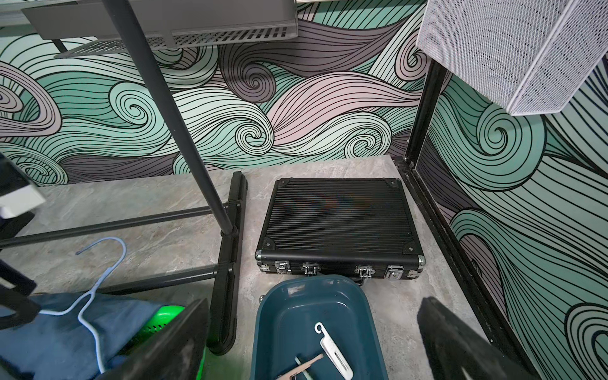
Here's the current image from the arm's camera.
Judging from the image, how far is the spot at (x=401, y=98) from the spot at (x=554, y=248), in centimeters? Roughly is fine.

42 cm or so.

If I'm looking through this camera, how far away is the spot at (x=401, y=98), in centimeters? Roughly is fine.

Maybe 57 cm.

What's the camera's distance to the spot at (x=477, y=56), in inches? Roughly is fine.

I'd estimate 12 in.

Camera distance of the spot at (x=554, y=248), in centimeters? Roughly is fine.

Depth: 30 cm.

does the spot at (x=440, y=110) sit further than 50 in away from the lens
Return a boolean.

false

